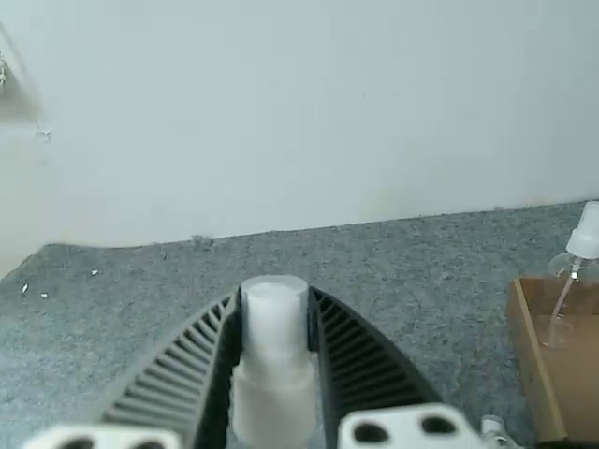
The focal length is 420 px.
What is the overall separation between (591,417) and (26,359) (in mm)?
588

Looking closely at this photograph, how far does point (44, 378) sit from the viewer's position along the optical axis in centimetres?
48.0

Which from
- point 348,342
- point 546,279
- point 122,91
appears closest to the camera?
point 348,342

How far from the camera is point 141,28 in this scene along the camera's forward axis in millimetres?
515

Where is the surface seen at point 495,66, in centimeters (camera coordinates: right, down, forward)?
(24.2, -19.7, 52.1)

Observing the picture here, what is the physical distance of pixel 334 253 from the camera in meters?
0.559

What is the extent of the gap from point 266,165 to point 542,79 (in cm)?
37.7

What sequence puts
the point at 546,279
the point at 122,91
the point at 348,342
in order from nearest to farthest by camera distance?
the point at 348,342, the point at 546,279, the point at 122,91

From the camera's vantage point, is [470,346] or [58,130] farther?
[58,130]

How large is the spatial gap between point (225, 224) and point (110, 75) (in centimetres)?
27.3

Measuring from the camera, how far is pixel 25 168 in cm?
66.7

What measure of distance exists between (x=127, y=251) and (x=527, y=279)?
0.531 metres

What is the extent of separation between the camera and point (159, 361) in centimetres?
9.3

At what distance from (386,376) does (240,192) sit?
59.2cm

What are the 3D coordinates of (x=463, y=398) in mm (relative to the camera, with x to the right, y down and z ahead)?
(151, 156, 387)

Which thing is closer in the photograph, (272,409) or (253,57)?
(272,409)

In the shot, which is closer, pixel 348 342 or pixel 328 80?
pixel 348 342

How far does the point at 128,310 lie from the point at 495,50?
1.814 ft

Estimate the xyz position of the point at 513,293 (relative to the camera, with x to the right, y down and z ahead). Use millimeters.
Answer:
(214, 65, 422)

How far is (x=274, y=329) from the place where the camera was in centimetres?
12.3

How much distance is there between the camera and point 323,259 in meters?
0.553

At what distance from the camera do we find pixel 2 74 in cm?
55.6

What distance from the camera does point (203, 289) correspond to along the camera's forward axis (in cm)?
55.4
